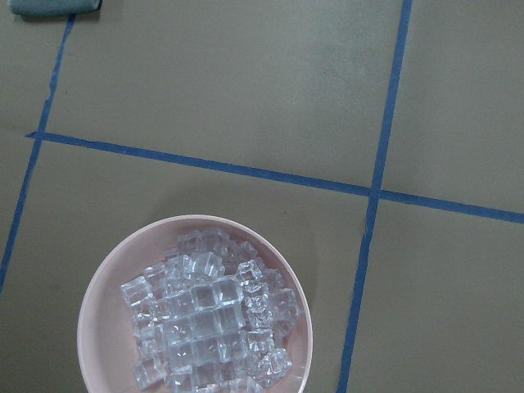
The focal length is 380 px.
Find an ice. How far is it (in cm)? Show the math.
Location: (137, 290)
Edge pixels: (131, 281), (140, 299)
Size in pixels = √((140 − 131)² + (299 − 281)²) = 20 px
Actual size ≈ 2.0 cm
Depth = focal length × actual size ÷ size in pixels = 380 × 2.0 ÷ 20 = 38.0 cm
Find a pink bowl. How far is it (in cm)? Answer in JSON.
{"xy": [108, 355], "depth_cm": 35.3}
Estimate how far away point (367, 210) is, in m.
0.405
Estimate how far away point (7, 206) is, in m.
0.456
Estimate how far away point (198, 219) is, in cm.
33.3
